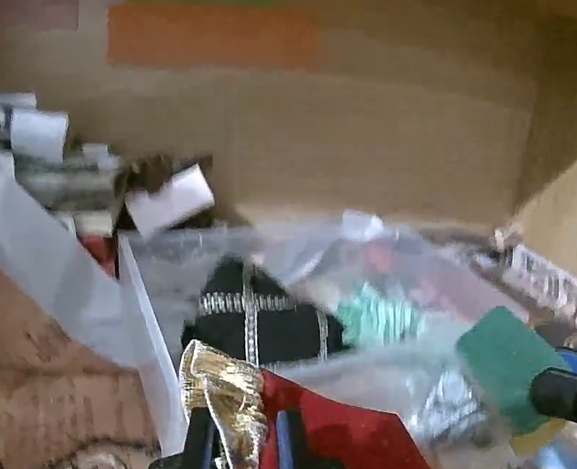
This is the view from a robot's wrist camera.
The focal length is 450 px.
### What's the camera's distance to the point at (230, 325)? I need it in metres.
Approximately 0.272m

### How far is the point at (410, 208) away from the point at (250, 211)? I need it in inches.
Approximately 7.9in

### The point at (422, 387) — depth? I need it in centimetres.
Approximately 24.7cm

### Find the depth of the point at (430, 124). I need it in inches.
Approximately 19.8in

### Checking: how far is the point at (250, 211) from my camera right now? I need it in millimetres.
Approximately 484mm

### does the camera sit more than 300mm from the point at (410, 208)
Yes

